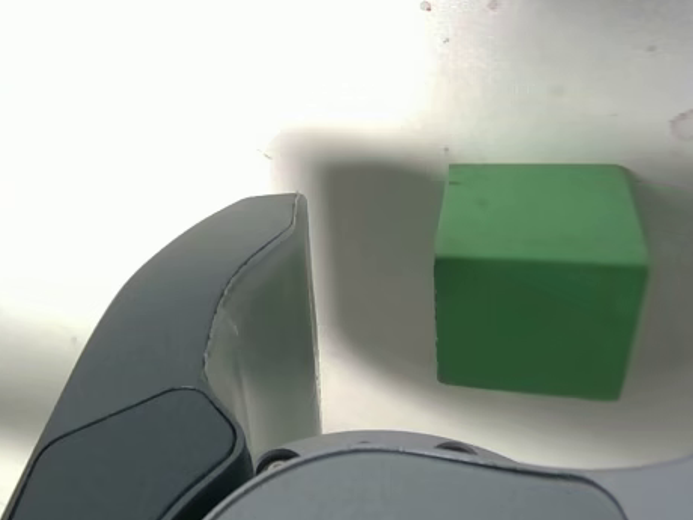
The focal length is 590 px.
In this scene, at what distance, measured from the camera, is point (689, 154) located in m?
0.139

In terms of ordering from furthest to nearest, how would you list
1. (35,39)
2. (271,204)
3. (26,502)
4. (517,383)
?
(35,39)
(517,383)
(271,204)
(26,502)

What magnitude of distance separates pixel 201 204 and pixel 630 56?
0.392ft

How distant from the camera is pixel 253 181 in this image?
17.0cm

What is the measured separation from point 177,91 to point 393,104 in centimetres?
5.9

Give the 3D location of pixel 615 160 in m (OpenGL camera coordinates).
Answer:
(0.063, 0.024, -0.144)

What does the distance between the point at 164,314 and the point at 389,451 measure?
41 millimetres

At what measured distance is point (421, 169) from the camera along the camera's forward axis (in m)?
0.156

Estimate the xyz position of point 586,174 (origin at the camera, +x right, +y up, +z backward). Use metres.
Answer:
(0.056, 0.020, -0.142)

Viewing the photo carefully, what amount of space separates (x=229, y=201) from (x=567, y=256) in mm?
99

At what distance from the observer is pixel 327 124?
0.154 m

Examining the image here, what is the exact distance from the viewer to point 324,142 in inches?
6.19

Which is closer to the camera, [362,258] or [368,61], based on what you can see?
[368,61]

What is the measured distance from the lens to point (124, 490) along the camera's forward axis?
0.064m

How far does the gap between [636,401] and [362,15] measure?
5.57 inches

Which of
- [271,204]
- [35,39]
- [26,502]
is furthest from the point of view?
[35,39]

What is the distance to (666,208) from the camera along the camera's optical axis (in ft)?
0.486

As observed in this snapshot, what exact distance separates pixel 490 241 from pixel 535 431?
4.31 inches

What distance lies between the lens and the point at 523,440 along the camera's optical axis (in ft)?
0.691

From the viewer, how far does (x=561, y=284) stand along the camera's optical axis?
0.120 meters

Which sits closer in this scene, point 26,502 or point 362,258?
point 26,502

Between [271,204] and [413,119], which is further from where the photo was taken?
[413,119]

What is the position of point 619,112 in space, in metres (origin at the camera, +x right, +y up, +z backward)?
(0.061, 0.033, -0.137)
